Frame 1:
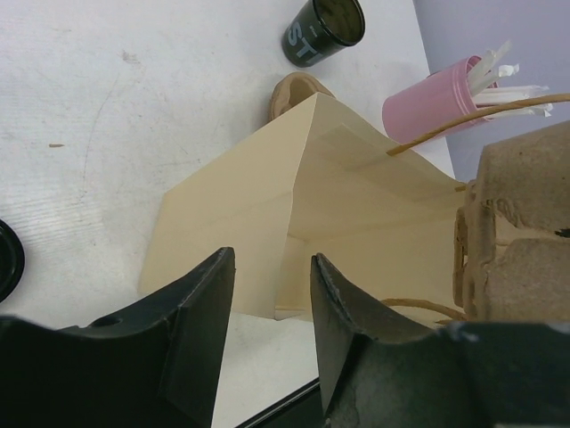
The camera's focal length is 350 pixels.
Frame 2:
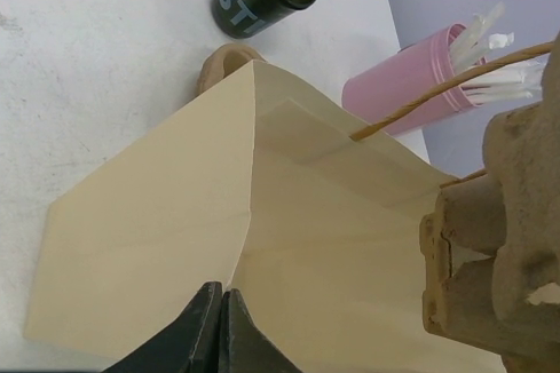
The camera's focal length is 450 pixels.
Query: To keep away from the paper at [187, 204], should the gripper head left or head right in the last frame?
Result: right
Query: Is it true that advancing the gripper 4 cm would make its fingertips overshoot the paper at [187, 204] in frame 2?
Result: no
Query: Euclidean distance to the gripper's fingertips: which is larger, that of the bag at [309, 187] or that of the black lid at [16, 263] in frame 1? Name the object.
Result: black lid
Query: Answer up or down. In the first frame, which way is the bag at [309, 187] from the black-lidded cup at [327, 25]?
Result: down
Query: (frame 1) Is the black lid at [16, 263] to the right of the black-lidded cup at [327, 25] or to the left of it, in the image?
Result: left
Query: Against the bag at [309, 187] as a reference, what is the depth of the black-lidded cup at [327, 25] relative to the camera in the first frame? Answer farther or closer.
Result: farther
